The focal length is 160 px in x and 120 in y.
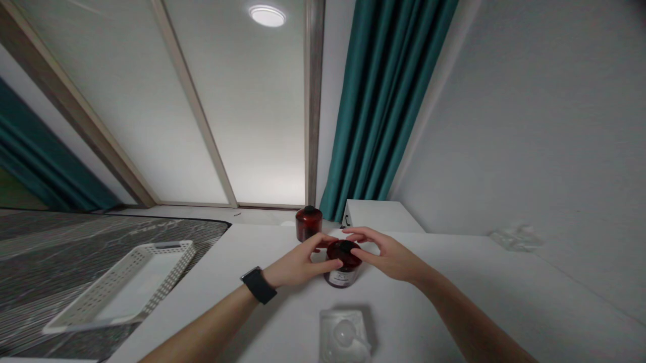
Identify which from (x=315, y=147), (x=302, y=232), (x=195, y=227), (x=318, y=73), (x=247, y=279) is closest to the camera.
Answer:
(x=247, y=279)

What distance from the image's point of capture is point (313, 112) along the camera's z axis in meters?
0.986

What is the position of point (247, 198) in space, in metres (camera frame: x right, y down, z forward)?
(-0.860, 0.218, 1.804)

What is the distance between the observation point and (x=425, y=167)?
1.083 metres

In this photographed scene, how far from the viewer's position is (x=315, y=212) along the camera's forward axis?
1.379 ft

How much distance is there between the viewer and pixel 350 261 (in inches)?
11.73

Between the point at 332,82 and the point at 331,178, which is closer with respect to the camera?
the point at 332,82

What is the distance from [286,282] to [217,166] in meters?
1.561

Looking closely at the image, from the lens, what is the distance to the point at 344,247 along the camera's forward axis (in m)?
0.301

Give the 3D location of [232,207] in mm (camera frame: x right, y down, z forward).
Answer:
(-1057, 366, 1870)

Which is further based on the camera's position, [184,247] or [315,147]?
[315,147]

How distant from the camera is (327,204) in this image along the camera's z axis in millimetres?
1363

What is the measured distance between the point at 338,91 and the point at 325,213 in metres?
1.205

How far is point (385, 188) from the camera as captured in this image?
3.931 ft

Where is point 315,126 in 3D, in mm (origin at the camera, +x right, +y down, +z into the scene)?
(-48, -496, 1035)

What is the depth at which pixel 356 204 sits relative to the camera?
116.0 cm

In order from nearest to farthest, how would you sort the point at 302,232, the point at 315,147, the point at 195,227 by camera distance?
the point at 302,232 → the point at 195,227 → the point at 315,147

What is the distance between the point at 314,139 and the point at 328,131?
0.394 feet

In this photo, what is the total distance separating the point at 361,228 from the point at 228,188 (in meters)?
1.685

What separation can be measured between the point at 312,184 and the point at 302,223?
0.964 m

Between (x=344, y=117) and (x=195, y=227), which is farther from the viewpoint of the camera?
(x=344, y=117)

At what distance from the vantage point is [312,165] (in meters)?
1.263

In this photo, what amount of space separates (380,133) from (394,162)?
10.69 inches
